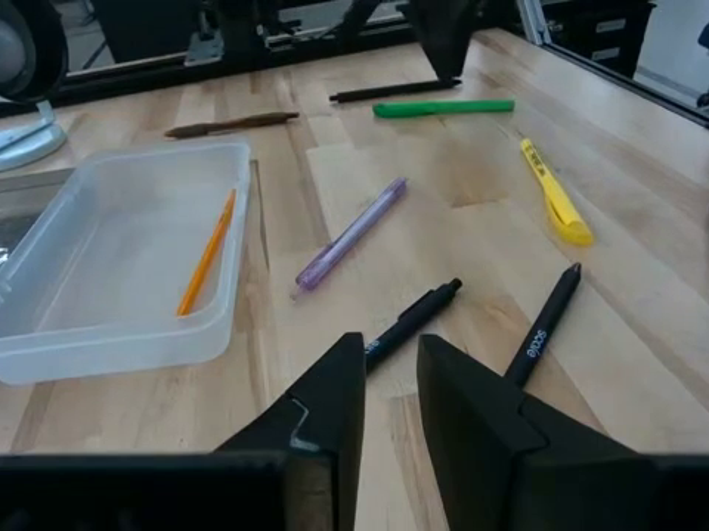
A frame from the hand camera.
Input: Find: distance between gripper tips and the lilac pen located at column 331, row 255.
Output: 20.7 cm
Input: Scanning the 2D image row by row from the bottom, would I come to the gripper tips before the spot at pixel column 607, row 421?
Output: no
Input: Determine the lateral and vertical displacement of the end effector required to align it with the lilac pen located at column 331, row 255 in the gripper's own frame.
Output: 2.1 cm to the left, 4.3 cm down
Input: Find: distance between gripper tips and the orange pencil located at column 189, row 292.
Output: 22.1 cm
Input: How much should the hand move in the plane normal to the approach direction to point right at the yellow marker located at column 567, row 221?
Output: 13.2 cm to the right, 2.1 cm down
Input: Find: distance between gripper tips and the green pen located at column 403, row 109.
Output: 42.9 cm
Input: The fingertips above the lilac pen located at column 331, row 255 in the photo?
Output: no
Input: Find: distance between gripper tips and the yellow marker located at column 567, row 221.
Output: 24.5 cm
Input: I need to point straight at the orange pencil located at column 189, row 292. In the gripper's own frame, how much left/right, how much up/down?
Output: 11.0 cm to the left, 6.1 cm down
